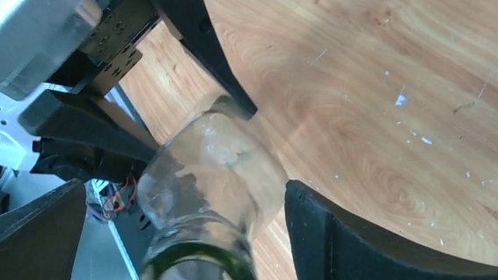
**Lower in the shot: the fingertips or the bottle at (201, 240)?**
the bottle at (201, 240)

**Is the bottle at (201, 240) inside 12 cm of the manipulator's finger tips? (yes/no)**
yes

